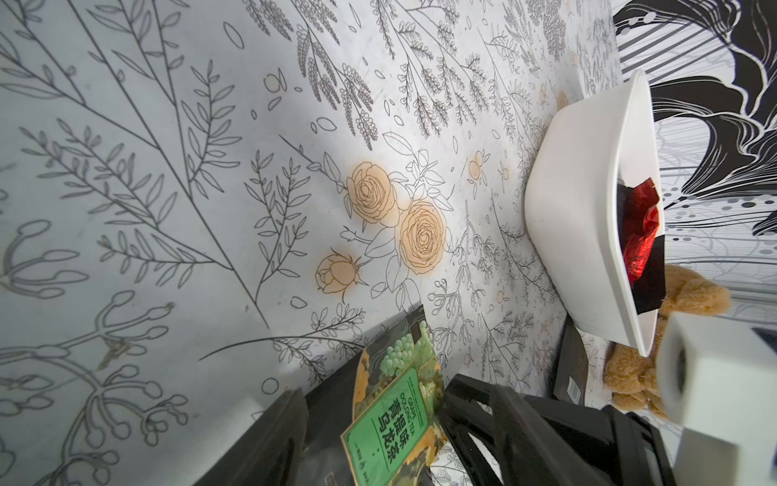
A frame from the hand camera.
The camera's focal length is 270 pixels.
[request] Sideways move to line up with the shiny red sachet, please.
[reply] Right 242 millimetres
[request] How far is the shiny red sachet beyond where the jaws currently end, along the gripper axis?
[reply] 189 millimetres
